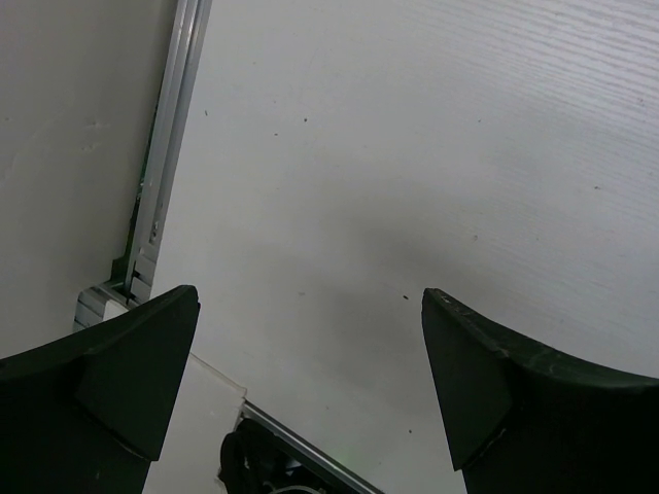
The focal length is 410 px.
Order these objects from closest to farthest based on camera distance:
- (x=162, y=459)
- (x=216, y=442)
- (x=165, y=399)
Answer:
(x=165, y=399)
(x=216, y=442)
(x=162, y=459)

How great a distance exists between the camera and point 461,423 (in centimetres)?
10.7

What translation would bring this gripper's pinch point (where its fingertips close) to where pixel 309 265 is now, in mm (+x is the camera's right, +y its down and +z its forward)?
(-5, -5, 181)

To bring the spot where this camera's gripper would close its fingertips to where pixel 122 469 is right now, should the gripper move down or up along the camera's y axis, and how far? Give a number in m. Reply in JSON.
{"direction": "down", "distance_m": 0.036}

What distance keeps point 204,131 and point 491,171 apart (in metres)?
0.232

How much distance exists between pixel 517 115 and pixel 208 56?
0.239 m

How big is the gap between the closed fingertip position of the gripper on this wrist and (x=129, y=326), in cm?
6.4

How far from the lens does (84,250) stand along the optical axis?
436 mm

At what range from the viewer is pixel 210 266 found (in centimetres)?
37.5

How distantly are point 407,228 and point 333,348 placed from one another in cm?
12.1

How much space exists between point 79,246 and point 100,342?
39.5cm

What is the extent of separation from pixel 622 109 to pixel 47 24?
390mm

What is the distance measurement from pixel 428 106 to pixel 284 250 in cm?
15.6

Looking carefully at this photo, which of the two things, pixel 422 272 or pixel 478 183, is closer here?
pixel 478 183

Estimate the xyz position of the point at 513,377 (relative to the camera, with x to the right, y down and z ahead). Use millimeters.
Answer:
(37, 24, 77)

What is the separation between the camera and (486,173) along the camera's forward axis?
0.260 meters

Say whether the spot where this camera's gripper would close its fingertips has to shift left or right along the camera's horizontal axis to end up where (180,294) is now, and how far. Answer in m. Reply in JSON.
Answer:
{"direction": "left", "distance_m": 0.042}

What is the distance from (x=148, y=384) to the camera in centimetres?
11.1

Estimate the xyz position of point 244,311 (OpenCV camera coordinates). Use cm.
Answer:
(-7.1, 5.5, 37.0)

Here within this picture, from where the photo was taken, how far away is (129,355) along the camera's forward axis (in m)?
0.100

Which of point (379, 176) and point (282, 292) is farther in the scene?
point (282, 292)

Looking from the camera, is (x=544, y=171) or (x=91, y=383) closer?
(x=91, y=383)

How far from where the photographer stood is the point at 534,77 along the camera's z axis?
237 mm

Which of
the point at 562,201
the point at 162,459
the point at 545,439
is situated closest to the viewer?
the point at 545,439

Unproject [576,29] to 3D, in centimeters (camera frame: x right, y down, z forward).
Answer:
(14.2, -12.4, 22.4)

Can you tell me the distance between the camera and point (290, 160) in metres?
0.316

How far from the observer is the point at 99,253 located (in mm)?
458
